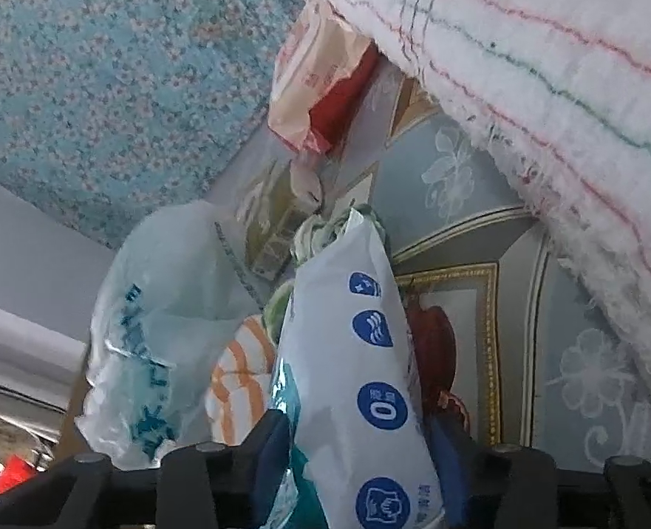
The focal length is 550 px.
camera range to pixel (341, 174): 33.7 cm.
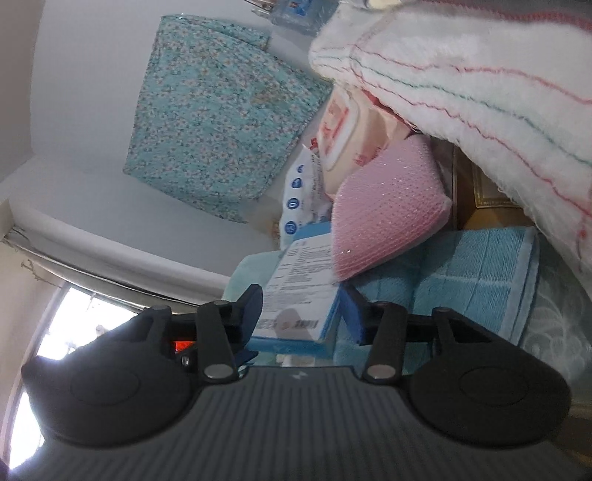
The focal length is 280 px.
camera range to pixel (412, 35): 11.8 cm.
